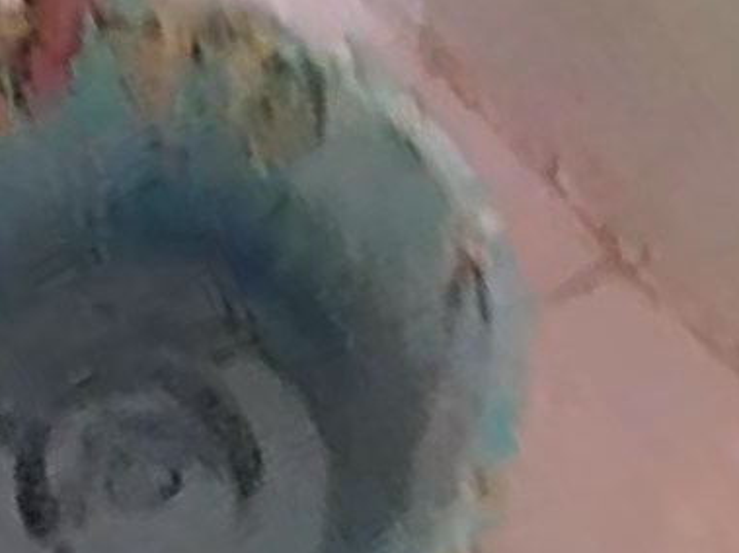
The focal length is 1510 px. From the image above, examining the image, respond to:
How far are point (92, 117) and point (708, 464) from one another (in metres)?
0.436

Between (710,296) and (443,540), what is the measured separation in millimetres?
391

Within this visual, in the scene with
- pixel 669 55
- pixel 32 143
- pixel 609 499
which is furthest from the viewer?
pixel 609 499

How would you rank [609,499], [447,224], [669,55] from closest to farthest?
[447,224] < [669,55] < [609,499]

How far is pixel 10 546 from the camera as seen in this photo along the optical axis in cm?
82.3

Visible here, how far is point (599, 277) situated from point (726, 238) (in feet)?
0.333

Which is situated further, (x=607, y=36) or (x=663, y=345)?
(x=663, y=345)

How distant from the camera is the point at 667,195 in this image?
861 millimetres

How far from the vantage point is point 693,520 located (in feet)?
2.882

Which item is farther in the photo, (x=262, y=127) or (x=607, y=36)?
(x=607, y=36)

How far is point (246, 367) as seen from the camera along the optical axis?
2.778ft

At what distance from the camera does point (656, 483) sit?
881 millimetres

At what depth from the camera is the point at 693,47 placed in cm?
77.8

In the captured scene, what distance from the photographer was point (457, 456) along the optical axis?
56.3cm

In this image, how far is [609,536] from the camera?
86.6cm

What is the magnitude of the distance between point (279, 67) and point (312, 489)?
1.001 ft

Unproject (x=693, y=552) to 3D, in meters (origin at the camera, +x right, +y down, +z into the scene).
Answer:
(0.182, 0.156, 0.870)

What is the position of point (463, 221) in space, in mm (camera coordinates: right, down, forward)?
(35, -21, 583)

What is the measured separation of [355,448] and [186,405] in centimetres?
10.1

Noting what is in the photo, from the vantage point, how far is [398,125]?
0.591m

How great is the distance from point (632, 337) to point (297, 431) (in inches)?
8.45

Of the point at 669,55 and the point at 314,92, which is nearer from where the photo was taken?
the point at 314,92

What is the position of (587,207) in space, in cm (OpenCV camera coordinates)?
(13.1, -4.2, 92.8)
